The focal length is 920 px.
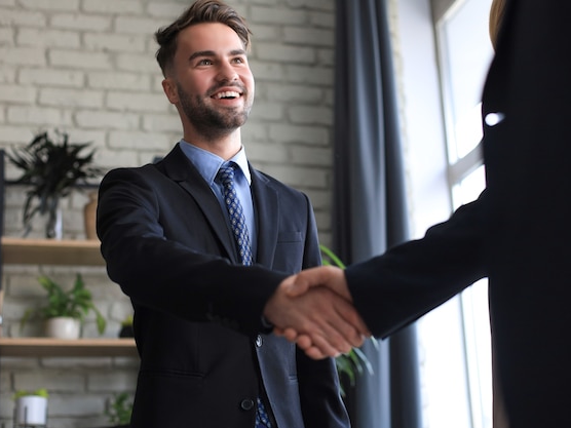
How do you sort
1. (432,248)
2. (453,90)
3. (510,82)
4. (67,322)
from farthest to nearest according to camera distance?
(453,90) → (67,322) → (432,248) → (510,82)

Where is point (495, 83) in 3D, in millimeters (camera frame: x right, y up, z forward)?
(264, 164, 1157)

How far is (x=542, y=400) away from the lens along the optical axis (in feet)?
3.30

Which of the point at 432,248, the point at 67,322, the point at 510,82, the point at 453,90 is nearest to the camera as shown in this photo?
the point at 510,82

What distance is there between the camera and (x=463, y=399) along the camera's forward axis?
3.75m

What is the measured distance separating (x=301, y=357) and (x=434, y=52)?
267 cm

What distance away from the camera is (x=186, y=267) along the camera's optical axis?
1.65 m

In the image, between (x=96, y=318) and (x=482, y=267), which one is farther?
(x=96, y=318)

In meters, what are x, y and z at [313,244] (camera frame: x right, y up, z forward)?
(0.06, -0.07, 2.09)

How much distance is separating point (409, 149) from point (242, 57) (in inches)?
78.3

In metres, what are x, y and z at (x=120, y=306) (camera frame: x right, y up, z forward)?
(-0.69, -0.39, 3.86)

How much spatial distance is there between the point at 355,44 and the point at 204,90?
6.43 ft

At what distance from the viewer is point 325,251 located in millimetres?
3567

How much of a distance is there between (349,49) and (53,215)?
4.72 feet

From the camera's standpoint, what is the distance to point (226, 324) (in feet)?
5.31

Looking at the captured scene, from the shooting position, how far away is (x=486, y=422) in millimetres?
3723

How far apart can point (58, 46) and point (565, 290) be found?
3.55 metres

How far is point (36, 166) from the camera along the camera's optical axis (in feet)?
12.0

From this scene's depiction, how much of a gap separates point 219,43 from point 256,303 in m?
0.81

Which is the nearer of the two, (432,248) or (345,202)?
(432,248)

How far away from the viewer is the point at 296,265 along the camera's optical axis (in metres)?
1.97

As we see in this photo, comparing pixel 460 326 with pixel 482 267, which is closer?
pixel 482 267

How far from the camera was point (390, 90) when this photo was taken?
12.8 ft
